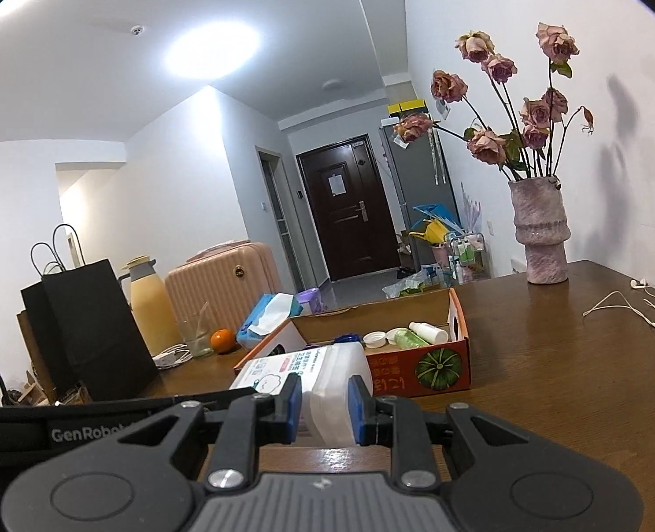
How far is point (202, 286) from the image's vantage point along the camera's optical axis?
822 millimetres

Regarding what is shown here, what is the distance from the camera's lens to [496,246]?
1.830 metres

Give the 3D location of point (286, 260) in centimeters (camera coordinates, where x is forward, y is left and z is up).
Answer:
(397.1, 49.0, 6.9)

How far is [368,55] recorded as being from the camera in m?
3.136

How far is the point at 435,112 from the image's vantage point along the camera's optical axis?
2605 millimetres

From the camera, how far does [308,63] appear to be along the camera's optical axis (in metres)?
3.081

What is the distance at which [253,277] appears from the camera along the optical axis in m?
0.798

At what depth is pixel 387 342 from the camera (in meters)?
0.572

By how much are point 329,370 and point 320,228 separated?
5069 millimetres

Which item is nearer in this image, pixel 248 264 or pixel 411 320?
pixel 411 320

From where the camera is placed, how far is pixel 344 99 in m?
4.438

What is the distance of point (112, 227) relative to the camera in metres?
3.422

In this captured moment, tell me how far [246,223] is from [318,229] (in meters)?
2.174

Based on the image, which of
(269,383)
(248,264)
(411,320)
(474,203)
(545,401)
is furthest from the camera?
(474,203)

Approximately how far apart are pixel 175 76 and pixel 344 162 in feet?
9.748

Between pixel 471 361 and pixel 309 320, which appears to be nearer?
pixel 471 361

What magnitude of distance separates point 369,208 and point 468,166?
2905mm

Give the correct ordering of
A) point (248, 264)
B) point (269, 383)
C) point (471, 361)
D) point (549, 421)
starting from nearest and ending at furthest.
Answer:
point (269, 383), point (549, 421), point (471, 361), point (248, 264)

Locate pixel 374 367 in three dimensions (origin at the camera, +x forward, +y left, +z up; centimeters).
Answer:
(38.6, -5.8, -12.4)

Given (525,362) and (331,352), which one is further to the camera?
(525,362)

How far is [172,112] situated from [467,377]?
3.721 metres

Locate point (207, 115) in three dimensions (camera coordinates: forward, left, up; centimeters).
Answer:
(294.0, 120.4, 157.1)

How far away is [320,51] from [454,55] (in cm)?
191.9
